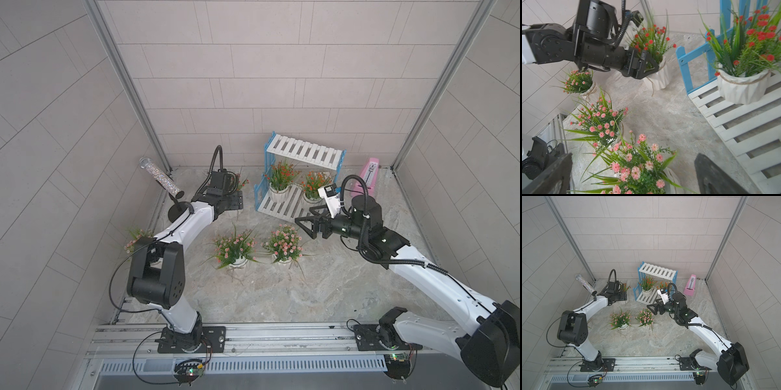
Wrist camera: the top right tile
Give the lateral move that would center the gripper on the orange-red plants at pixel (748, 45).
Right: 19 cm

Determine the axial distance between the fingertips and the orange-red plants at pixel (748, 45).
~16 cm

